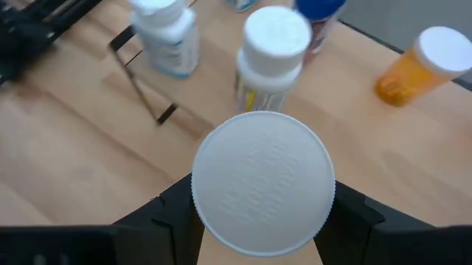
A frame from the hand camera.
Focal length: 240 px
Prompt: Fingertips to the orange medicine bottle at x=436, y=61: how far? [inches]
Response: 7 inches.

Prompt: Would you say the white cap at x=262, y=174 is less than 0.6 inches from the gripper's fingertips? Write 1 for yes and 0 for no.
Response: 0

